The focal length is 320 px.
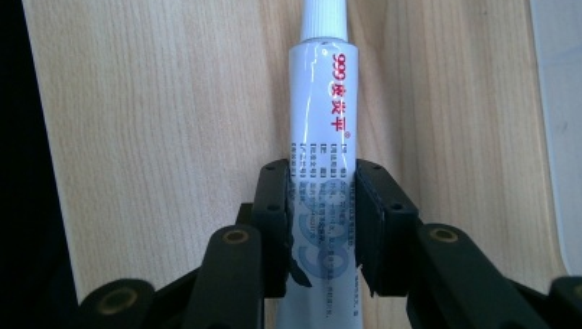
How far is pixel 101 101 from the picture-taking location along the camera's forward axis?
0.368 ft

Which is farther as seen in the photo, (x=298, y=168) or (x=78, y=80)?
(x=78, y=80)

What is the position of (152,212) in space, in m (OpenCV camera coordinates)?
(-0.050, 0.017, 0.113)

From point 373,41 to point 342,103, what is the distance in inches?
1.76

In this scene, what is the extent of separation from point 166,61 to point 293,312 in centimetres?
9.2

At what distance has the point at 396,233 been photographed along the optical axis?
68 mm

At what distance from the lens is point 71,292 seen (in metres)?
0.119

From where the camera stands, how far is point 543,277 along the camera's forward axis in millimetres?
109

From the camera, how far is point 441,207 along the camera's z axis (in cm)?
11.0

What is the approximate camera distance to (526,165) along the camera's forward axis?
0.108 m

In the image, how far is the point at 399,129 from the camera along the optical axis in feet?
0.358

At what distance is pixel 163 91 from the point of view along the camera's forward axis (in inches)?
4.37

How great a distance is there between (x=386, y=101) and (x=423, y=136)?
18mm

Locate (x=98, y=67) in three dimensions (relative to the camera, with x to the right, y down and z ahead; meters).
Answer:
(-0.068, -0.035, 0.112)

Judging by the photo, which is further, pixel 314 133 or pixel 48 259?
pixel 48 259

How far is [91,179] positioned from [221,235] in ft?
0.241

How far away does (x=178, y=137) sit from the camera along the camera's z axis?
0.112 meters

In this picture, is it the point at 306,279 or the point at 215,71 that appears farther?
the point at 215,71

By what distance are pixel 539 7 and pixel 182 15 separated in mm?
123

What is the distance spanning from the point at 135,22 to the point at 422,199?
11.9 cm

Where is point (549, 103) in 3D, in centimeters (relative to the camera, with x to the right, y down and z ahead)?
(9.0, -2.1, 10.7)
